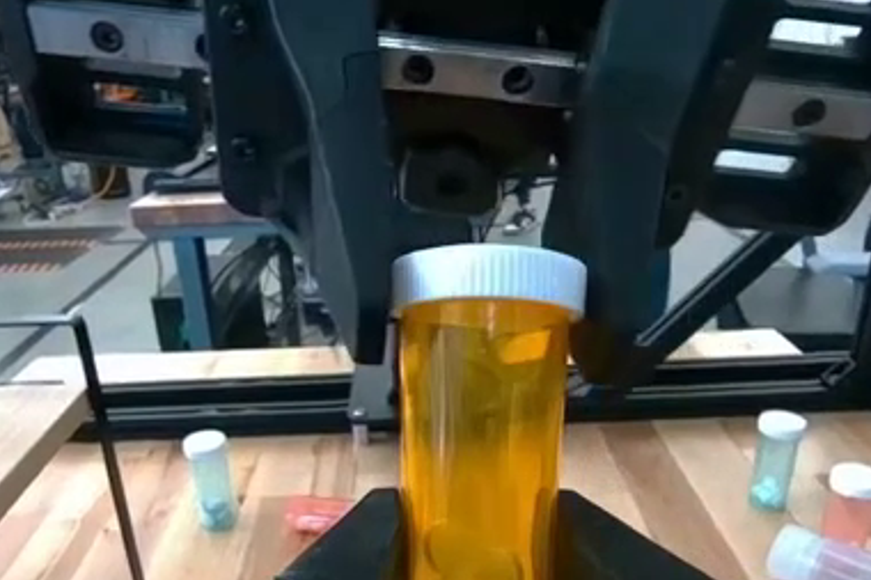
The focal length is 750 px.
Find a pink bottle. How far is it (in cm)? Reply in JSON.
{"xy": [858, 482], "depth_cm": 39.5}
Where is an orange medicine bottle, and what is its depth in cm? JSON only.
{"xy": [487, 299], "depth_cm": 9.4}
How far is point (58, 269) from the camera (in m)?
3.64
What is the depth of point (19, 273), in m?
3.60
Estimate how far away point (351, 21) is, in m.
0.11
